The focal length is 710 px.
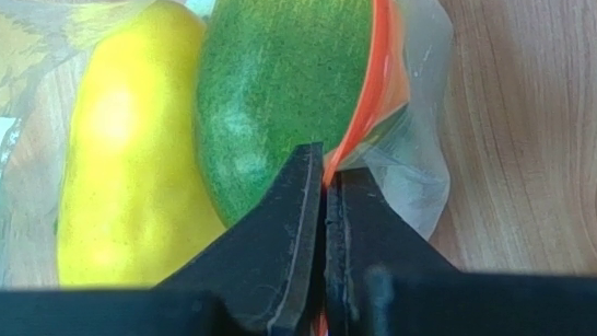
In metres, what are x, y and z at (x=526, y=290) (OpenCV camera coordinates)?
(0.011, 0.006, 0.035)

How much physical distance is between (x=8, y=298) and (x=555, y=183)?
0.29 meters

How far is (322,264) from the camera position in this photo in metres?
0.10

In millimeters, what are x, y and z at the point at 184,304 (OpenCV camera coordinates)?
(-6, 7, 37)

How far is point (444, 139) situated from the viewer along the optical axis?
0.32 m

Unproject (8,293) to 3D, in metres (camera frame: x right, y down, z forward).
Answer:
(-0.014, 0.006, 0.036)

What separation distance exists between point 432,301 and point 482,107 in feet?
0.95

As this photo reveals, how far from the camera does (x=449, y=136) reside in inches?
12.50

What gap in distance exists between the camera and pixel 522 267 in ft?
1.00

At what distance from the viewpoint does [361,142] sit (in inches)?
5.03

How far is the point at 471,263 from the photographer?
315 mm

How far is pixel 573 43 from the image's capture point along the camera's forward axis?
11.59 inches

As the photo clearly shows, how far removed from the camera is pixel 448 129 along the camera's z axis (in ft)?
1.04

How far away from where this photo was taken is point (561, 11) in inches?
11.66
